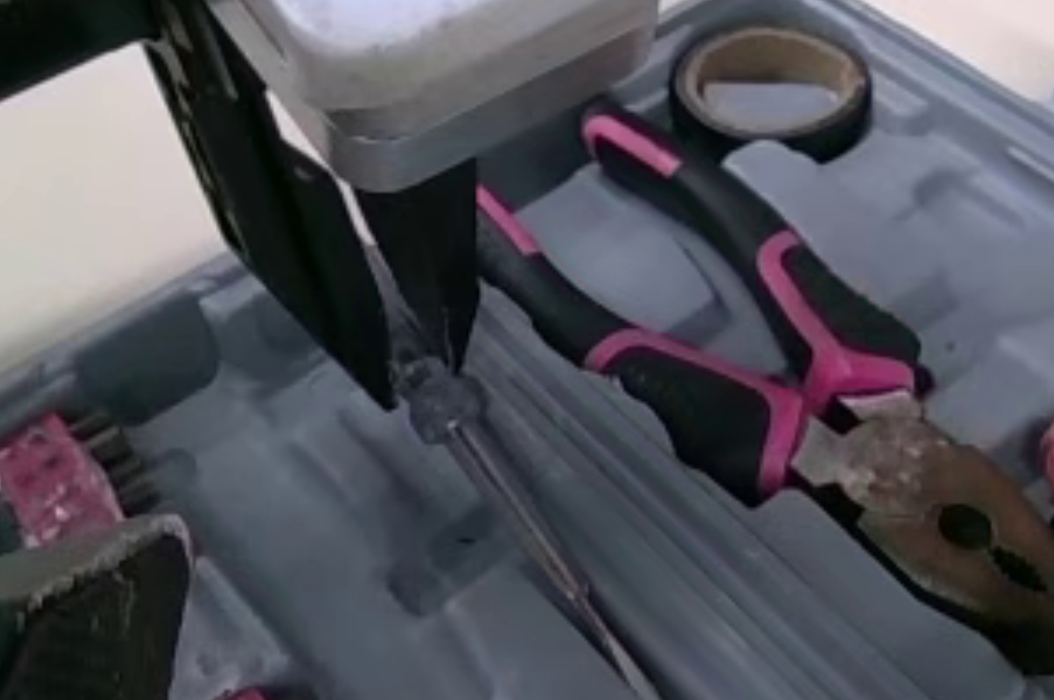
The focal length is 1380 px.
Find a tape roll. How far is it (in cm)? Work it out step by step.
Position in the image: (747, 85)
Edges: (672, 83), (868, 98)
Apparent size = √((868 − 672)² + (98 − 83)²) = 197 px
Physical size ≈ 4.2 cm
Depth = focal length × physical size ÷ apparent size = 1380 × 4.2 ÷ 197 = 29.4 cm
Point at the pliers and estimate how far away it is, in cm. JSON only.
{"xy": [849, 435], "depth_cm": 24.1}
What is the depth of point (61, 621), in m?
0.08
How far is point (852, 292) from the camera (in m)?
0.26
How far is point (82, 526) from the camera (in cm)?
24.8
